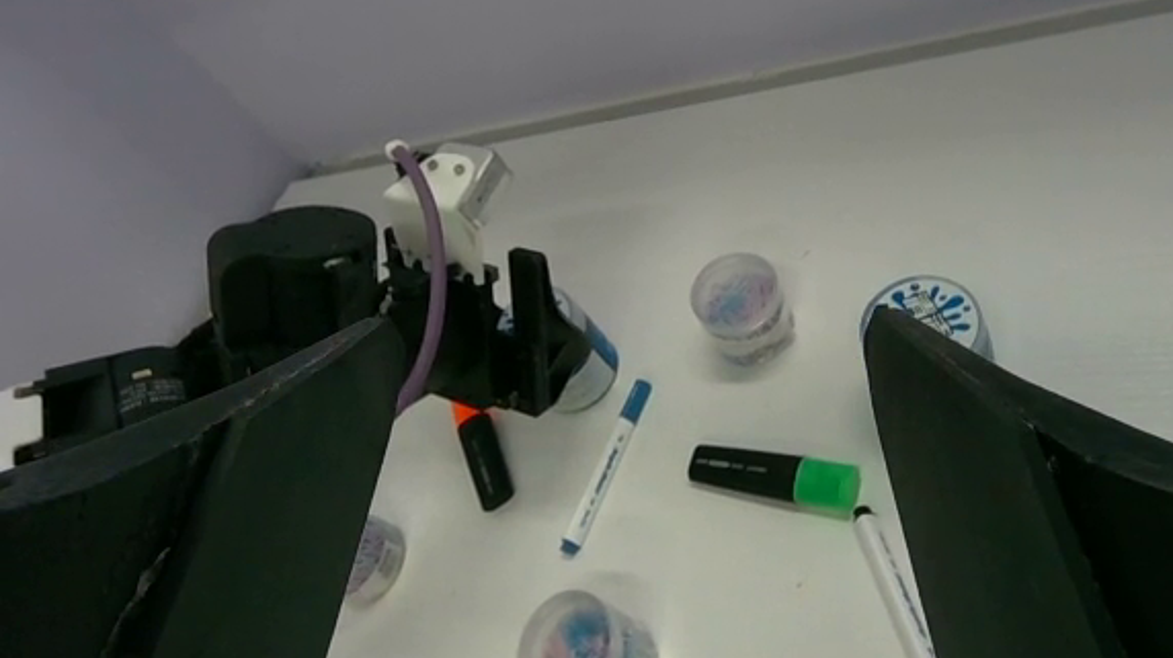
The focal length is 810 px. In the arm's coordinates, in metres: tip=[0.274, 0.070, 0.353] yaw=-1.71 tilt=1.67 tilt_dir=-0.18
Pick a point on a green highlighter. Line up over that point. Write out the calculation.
Green highlighter: pixel (827, 486)
Going straight down, the gripper lands: below the picture
Gap right in the picture ≈ -0.041 m
Gap up in the picture ≈ 0.127 m
Picture right, in the arm's axes = (cos(yaw), sin(yaw)) = (cos(-1.71), sin(-1.71)) = (-0.139, -0.990)
Picture up, in the arm's axes = (-sin(yaw), cos(yaw)) = (0.990, -0.139)
Move = gap right * picture right + gap up * picture up = -0.041 * (-0.139, -0.990) + 0.127 * (0.990, -0.139) = (0.131, 0.023) m
Target = tip + move = (0.274, 0.070) + (0.131, 0.023) = (0.405, 0.093) m
Length of the move = sqrt(0.131^2 + 0.023^2) = 0.133 m
Lined up to begin with (within 0.02 m)? 0.133 >= 0.02, so no
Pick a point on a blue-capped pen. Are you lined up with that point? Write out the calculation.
Blue-capped pen: pixel (636, 402)
Going straight down, the gripper lands: below the picture
Gap right in the picture ≈ -0.164 m
Gap up in the picture ≈ 0.220 m
Picture right, in the arm's axes = (cos(yaw), sin(yaw)) = (cos(-1.71), sin(-1.71)) = (-0.139, -0.990)
Picture up, in the arm's axes = (-sin(yaw), cos(yaw)) = (0.990, -0.139)
Move = gap right * picture right + gap up * picture up = -0.164 * (-0.139, -0.990) + 0.220 * (0.990, -0.139) = (0.241, 0.132) m
Target = tip + move = (0.274, 0.070) + (0.241, 0.132) = (0.515, 0.202) m
Length of the move = sqrt(0.241^2 + 0.132^2) = 0.275 m
Lined up (within 0.02 m)? 0.275 >= 0.02, so no
